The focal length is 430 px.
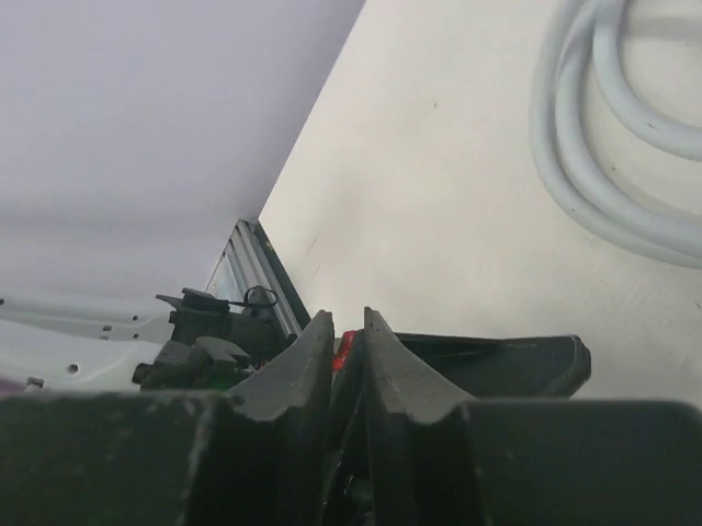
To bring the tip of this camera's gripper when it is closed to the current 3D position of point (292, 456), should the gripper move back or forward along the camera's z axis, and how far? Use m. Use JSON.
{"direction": "back", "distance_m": 0.094}

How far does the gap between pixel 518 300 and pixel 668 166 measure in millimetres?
116

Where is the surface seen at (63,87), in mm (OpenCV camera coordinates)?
(-405, -255, 594)

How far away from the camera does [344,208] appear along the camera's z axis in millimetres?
510

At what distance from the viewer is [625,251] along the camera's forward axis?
0.246 m

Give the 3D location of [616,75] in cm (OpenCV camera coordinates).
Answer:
(17.1, -12.5, 27.3)

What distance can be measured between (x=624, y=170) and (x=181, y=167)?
65.2cm

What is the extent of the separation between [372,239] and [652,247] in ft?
0.856

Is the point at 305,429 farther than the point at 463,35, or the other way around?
the point at 463,35

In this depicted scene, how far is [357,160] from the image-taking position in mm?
518

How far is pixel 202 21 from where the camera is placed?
2.024 feet

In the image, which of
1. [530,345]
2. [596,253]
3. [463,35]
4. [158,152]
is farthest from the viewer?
[158,152]

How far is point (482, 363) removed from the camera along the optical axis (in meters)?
0.163

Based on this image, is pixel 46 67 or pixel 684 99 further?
pixel 46 67

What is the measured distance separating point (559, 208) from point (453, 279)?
97 millimetres

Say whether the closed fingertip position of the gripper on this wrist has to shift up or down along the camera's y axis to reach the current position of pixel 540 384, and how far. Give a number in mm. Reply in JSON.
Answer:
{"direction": "down", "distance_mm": 22}

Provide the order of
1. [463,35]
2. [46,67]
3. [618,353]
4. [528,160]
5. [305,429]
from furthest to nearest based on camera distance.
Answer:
1. [46,67]
2. [463,35]
3. [528,160]
4. [618,353]
5. [305,429]

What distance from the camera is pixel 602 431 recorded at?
0.106 feet

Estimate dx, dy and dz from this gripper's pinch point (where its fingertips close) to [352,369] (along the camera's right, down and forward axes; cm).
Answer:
(0.2, 2.2, 1.8)

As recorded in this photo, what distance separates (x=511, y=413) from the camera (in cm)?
3.3

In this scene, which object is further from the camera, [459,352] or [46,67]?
[46,67]

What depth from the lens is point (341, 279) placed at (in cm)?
47.7

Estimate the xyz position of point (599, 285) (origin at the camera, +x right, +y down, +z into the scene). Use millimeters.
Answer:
(147, 10, 252)

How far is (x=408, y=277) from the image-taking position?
1.273 feet

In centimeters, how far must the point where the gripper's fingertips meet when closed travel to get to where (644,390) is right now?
17.5

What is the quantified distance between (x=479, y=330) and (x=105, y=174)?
637 millimetres

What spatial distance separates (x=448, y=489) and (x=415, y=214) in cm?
37.7
